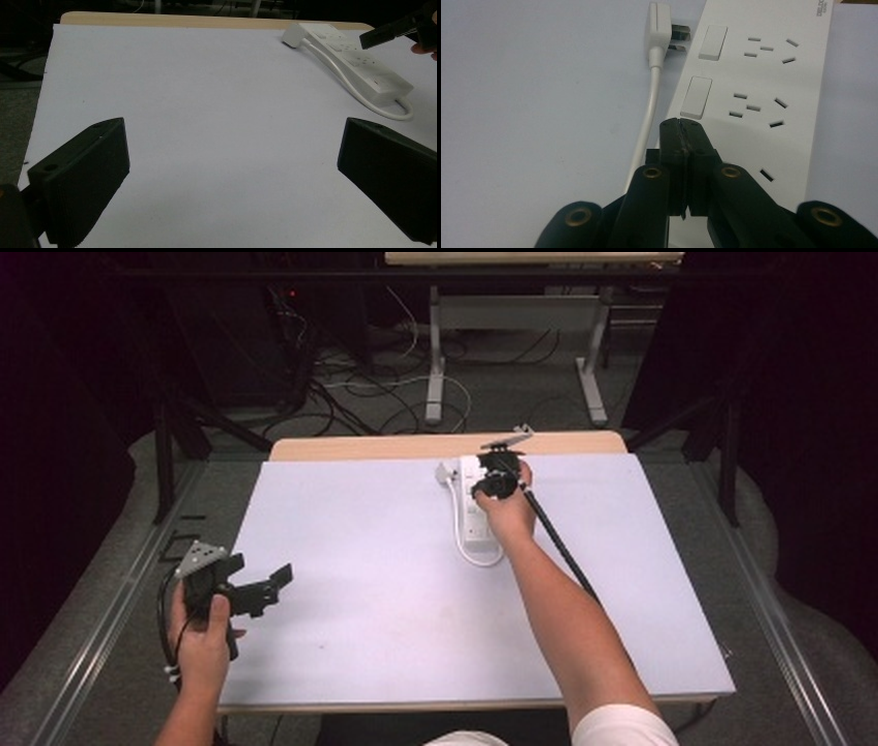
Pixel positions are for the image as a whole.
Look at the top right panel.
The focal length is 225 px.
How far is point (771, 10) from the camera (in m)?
0.157
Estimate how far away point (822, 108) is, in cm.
14.9
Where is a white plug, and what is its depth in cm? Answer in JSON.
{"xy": [656, 26], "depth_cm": 16.6}
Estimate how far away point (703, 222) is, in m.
0.109
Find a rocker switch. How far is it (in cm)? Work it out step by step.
Location: (696, 96)
Edge pixels: (686, 94), (706, 100)
Size in the image = √((706 - 686)² + (100 - 94)²) = 21 px
True size ≈ 1.4 cm
Depth = focal length · true size / size in the image = 225 · 1.4 / 21 = 15.0 cm
